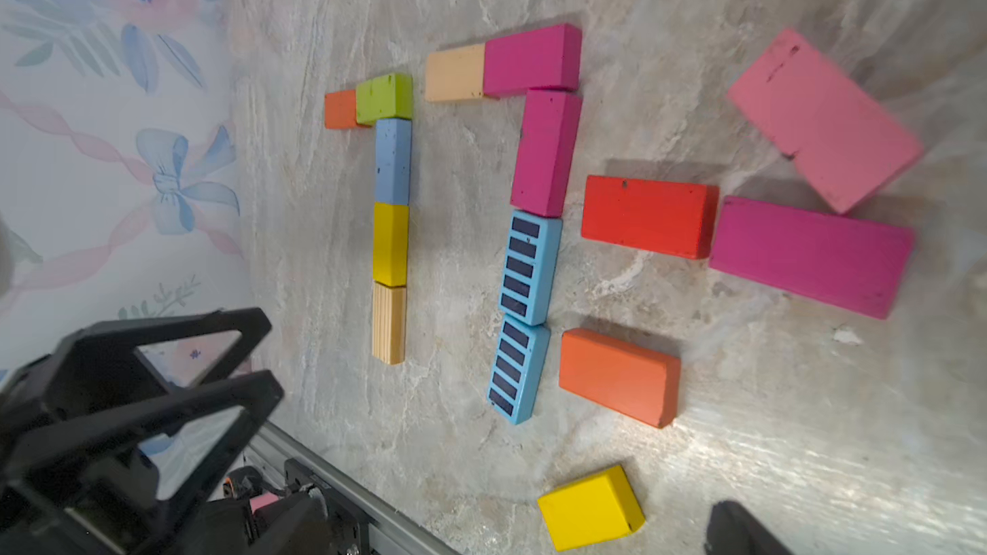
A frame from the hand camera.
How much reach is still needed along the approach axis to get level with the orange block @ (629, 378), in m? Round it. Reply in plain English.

The remaining forward travel before the fingers are even with the orange block @ (629, 378) is 0.11 m.

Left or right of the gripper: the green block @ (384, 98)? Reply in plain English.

The green block @ (384, 98) lies to the gripper's left.

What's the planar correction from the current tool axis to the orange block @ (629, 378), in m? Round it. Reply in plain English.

The in-plane displacement from the gripper axis to the orange block @ (629, 378) amounts to 0.05 m right and 0.06 m down.

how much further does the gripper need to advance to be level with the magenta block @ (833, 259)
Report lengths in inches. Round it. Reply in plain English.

The along-axis distance from the fingertips to the magenta block @ (833, 259) works out to 3 in.

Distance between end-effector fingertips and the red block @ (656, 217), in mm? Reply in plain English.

The distance separating the red block @ (656, 217) from the fingertips is 143 mm.

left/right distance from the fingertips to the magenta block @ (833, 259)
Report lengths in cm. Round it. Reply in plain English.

Centering the tool tip on the magenta block @ (833, 259) calls for a sideways translation of 11 cm right.

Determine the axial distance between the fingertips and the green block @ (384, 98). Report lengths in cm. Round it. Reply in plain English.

The remaining forward travel before the fingers are even with the green block @ (384, 98) is 31 cm.

